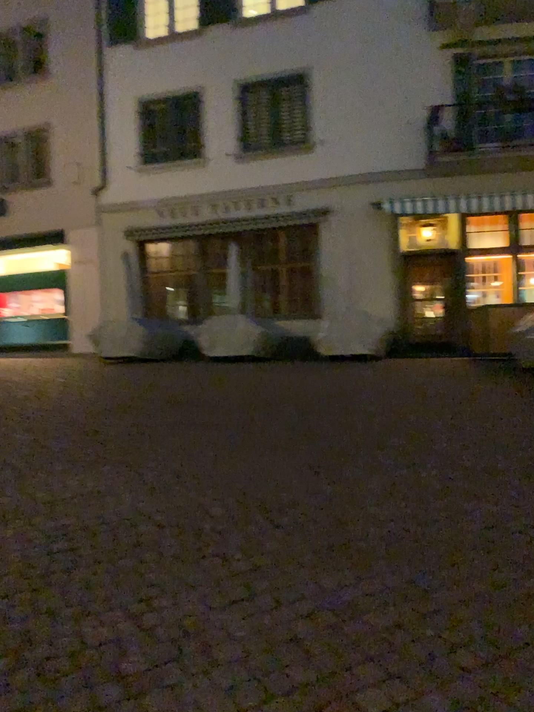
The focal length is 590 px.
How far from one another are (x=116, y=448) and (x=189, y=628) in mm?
2837

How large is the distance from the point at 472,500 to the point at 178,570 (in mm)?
1754

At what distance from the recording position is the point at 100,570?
2.68m

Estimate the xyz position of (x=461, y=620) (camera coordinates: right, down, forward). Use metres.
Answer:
(0.72, 1.01, 2.19)

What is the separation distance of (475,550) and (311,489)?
46.2 inches

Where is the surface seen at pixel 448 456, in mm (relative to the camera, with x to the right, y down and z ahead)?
(1324, 785, 4309)

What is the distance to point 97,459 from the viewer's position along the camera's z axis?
4.57 meters

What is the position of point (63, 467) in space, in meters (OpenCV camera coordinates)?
(-1.49, 0.88, 4.38)

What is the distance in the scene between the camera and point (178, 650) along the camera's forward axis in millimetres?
2064

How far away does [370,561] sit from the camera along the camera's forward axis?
2.68 metres

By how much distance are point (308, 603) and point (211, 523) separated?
38.4 inches

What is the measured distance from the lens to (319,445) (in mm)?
4727

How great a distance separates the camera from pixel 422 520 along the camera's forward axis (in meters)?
3.13

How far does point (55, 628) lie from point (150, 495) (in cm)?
146

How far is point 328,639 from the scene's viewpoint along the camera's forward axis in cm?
210

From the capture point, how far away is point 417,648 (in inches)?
80.2

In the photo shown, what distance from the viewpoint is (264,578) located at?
256 cm
